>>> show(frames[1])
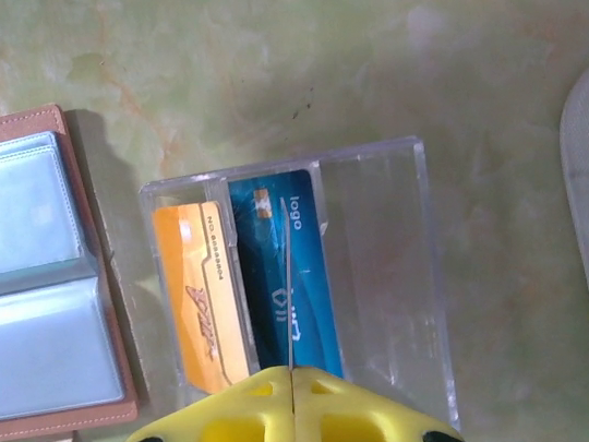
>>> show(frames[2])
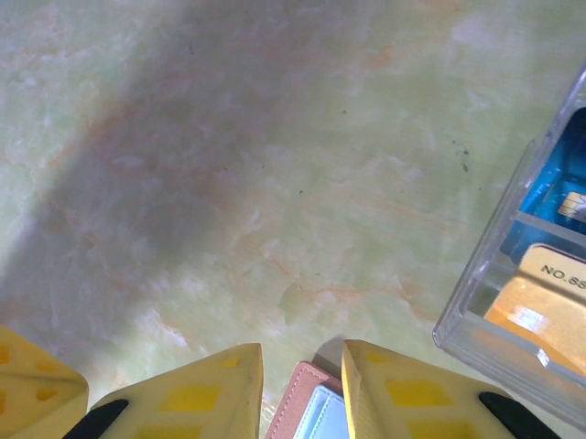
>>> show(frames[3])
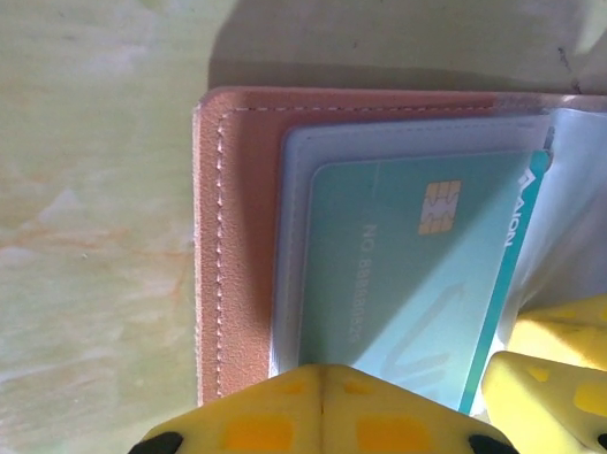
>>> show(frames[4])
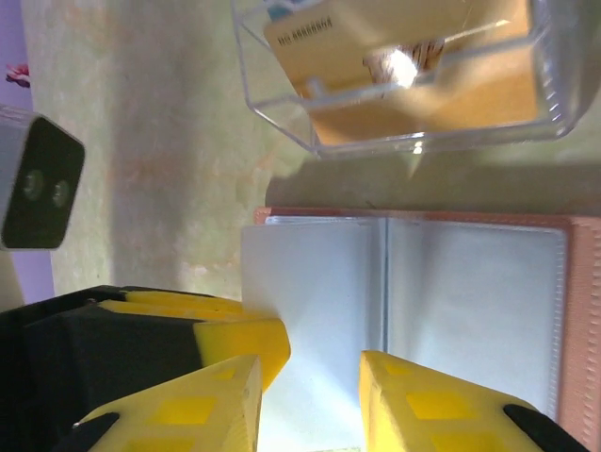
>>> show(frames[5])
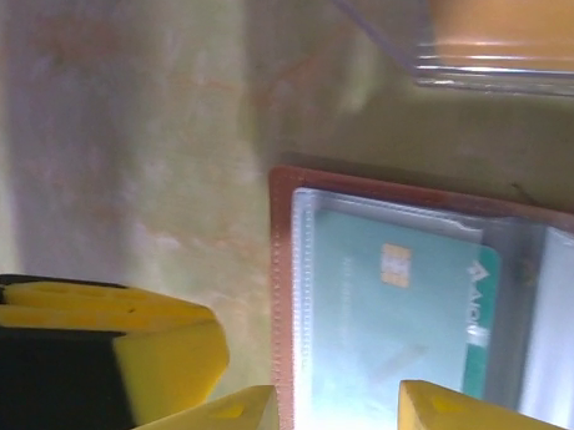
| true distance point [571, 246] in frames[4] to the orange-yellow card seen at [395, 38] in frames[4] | 8.5 cm. |
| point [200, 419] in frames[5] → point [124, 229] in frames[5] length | 17.4 cm. |
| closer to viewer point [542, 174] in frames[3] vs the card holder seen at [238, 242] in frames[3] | The card holder seen at [238, 242] in frames[3]. |
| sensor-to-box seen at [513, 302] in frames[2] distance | 11.3 cm. |
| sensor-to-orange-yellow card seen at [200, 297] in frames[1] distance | 17.9 cm. |
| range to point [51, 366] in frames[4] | 10.3 cm. |
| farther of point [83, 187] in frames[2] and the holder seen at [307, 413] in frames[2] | Point [83, 187] in frames[2]. |
